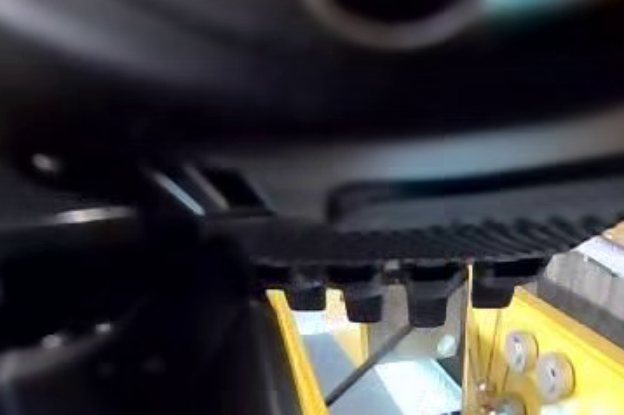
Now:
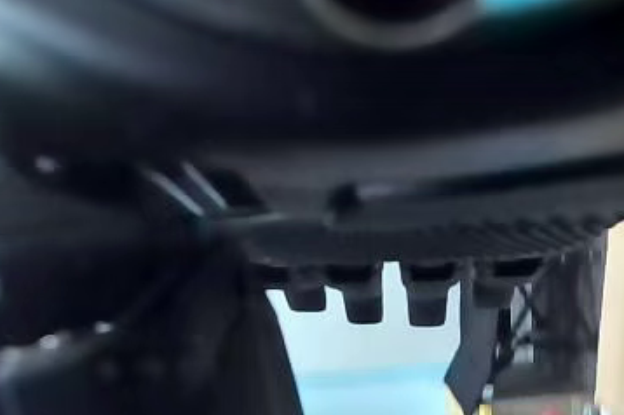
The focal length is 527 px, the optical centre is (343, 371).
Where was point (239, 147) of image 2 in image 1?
on the gripper
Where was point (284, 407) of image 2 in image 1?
on the gripper
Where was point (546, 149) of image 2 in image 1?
on the gripper
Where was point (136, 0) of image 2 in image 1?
on the gripper
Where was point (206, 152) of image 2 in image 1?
on the gripper
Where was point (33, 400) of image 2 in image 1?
on the gripper
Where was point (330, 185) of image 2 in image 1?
on the gripper
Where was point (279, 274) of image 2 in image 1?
on the gripper
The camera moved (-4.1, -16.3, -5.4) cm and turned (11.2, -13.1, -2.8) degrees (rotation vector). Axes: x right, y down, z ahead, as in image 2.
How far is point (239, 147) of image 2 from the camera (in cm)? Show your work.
In image 1: it moves with the camera, so can't triangulate
Depth ≈ 5.0 cm
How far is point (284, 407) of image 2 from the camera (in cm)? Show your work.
In image 1: it moves with the camera, so can't triangulate
Depth ≈ 7.0 cm
